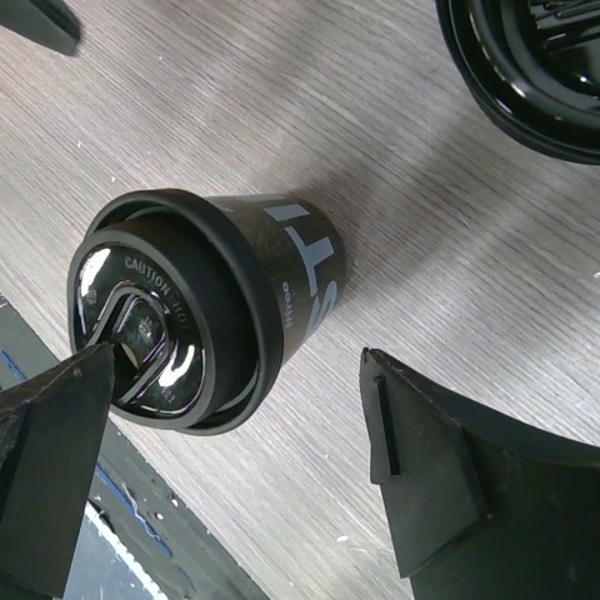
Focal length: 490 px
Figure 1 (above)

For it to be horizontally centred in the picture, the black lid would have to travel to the left.
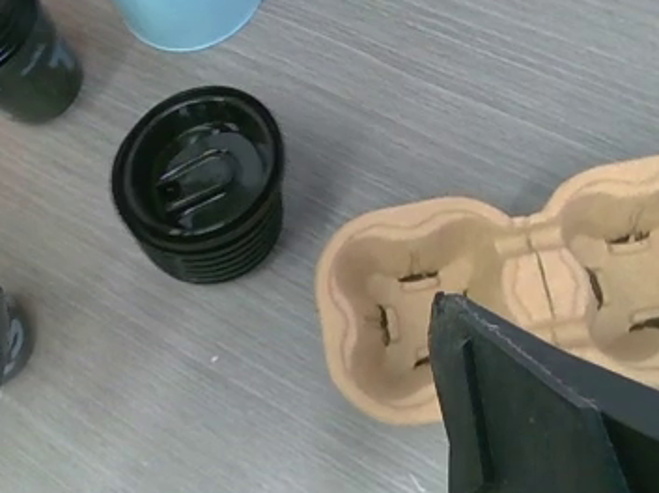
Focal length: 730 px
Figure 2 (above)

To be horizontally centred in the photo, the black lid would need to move right.
